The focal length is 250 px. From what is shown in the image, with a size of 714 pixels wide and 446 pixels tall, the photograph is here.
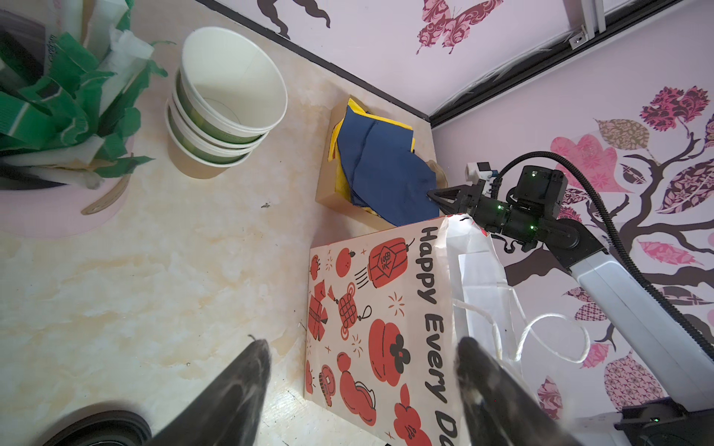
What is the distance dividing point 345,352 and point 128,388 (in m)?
0.223

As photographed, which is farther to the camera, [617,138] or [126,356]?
[617,138]

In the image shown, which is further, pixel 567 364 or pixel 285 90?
pixel 567 364

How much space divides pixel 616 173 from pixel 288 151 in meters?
0.715

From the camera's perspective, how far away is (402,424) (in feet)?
0.767

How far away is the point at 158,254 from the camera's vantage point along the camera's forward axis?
28.9 centimetres

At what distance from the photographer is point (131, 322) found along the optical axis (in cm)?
26.3

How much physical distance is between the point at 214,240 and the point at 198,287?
0.057 m

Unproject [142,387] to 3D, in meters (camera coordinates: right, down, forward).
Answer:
(-0.227, 0.171, 0.260)

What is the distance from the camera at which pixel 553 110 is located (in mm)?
649

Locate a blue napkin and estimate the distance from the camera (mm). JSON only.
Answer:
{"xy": [386, 174], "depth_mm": 528}

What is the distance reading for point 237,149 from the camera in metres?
0.247

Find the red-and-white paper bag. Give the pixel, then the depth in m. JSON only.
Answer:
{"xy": [371, 309], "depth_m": 0.279}

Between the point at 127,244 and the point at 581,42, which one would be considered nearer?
the point at 127,244

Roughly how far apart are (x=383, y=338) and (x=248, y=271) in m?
0.209

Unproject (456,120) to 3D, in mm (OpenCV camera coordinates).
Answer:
(319, -288, 838)

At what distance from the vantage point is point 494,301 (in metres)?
0.306

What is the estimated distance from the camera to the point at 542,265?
2.159 feet

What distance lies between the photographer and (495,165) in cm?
74.5
